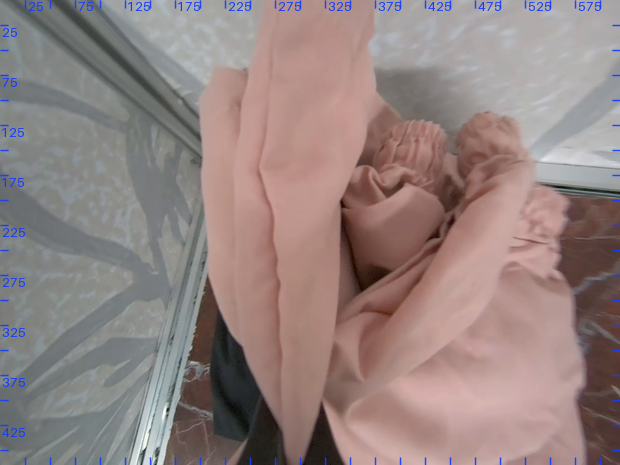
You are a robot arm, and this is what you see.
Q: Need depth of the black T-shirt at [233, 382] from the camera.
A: Roughly 0.240 m
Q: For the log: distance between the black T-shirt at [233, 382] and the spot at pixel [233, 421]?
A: Roughly 0.034 m
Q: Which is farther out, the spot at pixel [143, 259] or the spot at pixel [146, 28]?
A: The spot at pixel [143, 259]
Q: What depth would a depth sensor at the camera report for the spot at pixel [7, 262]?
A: Roughly 0.194 m
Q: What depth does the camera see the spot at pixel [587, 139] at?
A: Roughly 0.247 m
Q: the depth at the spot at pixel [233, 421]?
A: Roughly 0.241 m
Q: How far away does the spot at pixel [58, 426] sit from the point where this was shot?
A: Roughly 0.249 m
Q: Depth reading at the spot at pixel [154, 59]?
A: Roughly 0.240 m
